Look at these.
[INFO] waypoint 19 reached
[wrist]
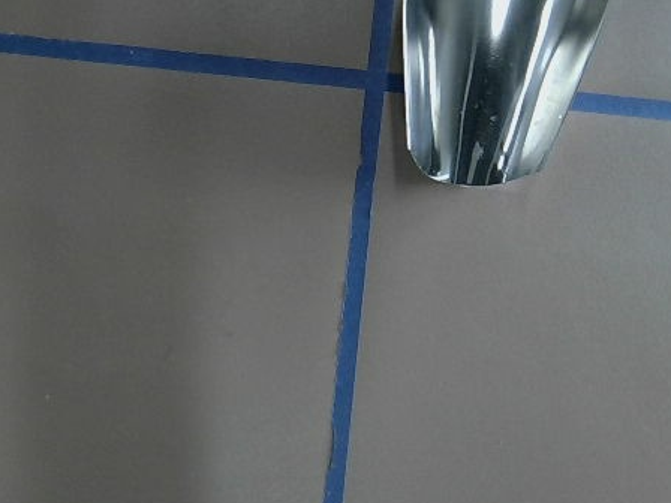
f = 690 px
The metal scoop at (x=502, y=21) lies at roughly 33 centimeters from the camera.
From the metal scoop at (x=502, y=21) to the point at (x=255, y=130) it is 13 centimeters.
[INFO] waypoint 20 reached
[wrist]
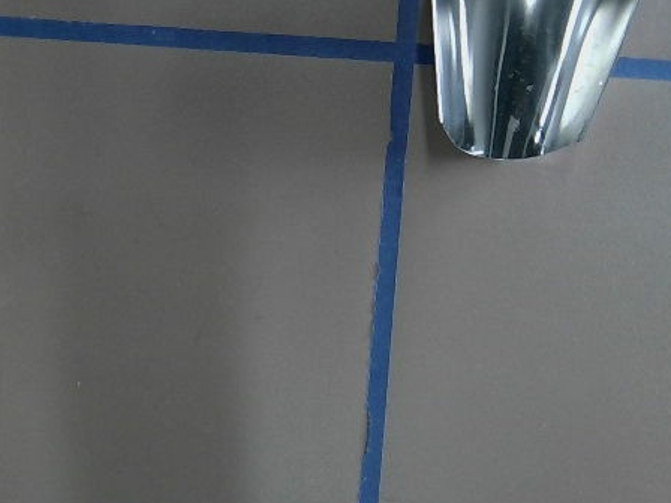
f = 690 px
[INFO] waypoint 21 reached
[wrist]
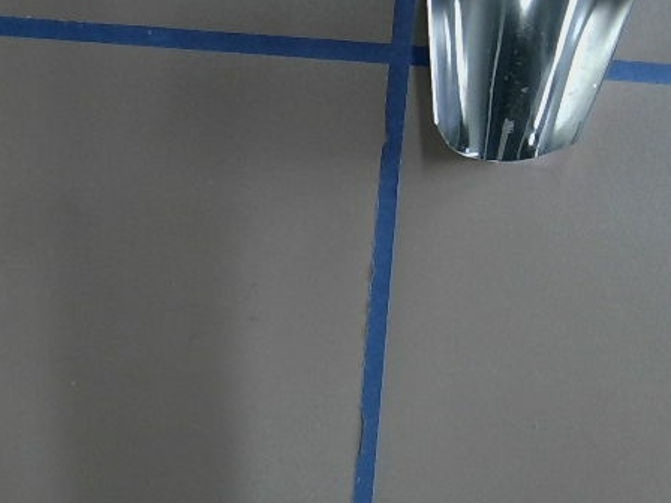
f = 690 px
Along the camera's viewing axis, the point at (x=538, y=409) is 36 centimeters out.
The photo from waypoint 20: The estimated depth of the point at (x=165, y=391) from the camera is 35 centimeters.
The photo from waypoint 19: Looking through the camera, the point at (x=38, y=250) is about 34 centimeters away.
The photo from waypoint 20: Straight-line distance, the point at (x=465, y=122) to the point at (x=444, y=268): 7 centimeters.
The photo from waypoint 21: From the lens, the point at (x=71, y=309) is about 34 centimeters away.
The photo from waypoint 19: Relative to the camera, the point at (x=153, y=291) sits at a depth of 35 centimeters.
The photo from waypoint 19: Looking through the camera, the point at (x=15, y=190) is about 34 centimeters away.
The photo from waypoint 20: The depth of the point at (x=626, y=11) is 31 centimeters.
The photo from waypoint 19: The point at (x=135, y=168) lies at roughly 34 centimeters from the camera.
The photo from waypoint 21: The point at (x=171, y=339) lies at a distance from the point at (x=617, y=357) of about 22 centimeters.
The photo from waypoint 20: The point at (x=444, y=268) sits 35 centimeters from the camera.
